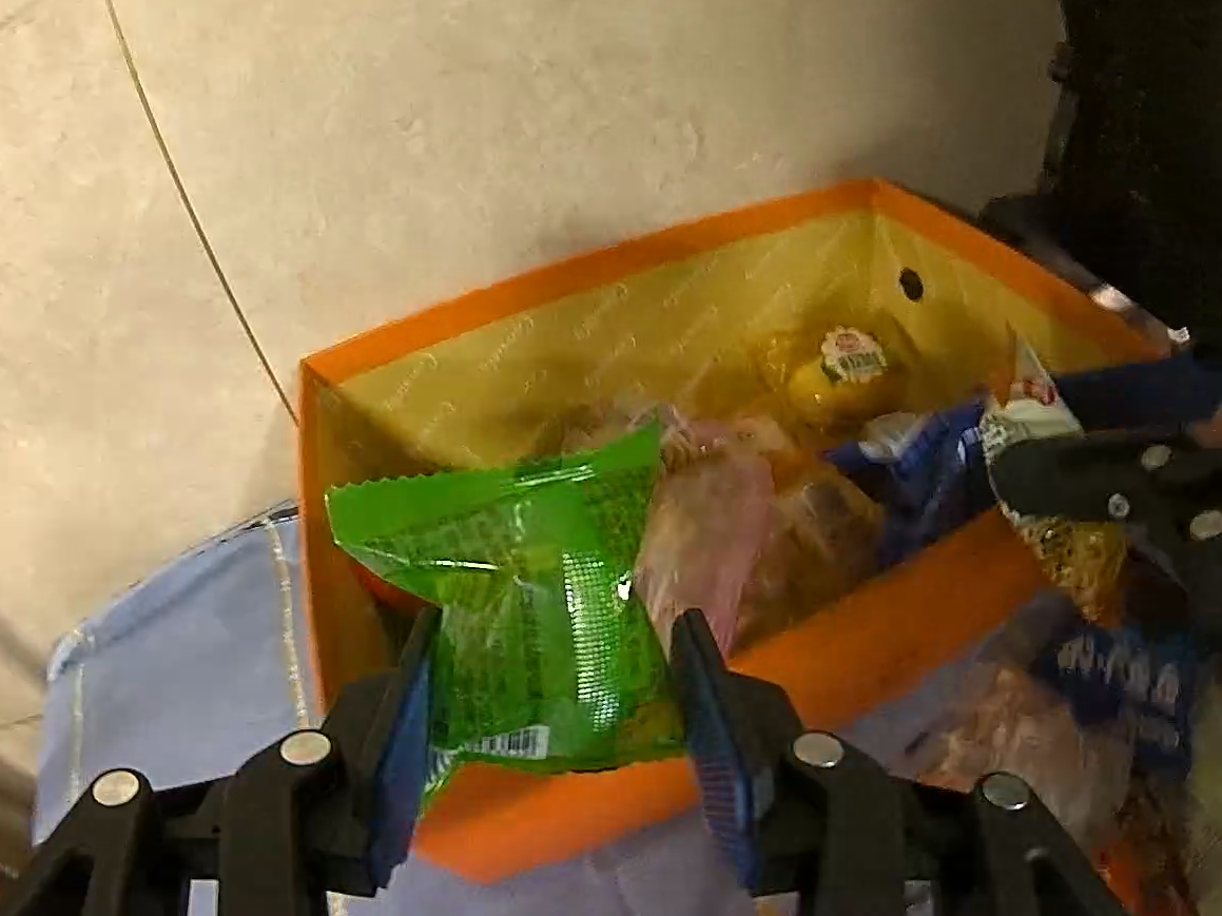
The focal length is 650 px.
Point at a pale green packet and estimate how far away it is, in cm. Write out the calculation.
Location: (546, 650)
Endpoints: (493, 469), (554, 770)
Size in the image = √((554 − 493)² + (770 − 469)²) = 307 px
Real size ≈ 5.3 cm
Distance = focal length × real size / size in the image = 650 × 5.3 / 307 = 11.2 cm
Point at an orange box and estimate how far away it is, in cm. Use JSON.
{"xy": [476, 379], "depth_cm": 31.8}
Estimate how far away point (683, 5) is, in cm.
25.2
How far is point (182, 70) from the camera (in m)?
0.201
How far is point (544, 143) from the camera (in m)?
0.284
